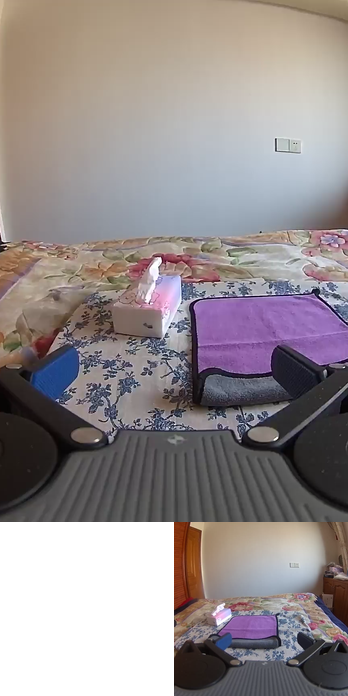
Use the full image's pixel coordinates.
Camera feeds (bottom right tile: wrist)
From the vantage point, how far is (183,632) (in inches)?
19.18

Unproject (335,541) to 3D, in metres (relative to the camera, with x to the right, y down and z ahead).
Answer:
(1.497, -1.390, 1.216)

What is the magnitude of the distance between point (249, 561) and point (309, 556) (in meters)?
1.103

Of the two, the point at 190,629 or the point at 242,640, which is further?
the point at 190,629

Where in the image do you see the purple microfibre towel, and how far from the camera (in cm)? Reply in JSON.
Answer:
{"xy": [250, 626], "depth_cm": 49.3}

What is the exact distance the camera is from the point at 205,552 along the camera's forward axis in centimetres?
164.9

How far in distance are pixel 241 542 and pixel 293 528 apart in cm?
101.0

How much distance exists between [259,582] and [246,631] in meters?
1.448

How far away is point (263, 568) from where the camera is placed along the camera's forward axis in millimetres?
1678

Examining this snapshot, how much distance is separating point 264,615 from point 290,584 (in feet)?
4.283

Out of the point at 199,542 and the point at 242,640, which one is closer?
the point at 242,640

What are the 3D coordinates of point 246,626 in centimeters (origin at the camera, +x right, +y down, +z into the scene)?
(-7.3, 8.8, 50.0)

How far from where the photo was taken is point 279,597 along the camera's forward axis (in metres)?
1.014

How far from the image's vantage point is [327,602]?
53.66 inches

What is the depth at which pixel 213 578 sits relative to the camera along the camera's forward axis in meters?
1.844

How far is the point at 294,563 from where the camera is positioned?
156.8 centimetres

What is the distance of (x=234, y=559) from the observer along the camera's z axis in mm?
1670

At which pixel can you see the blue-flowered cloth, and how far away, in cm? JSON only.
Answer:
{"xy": [290, 624], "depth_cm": 49.7}
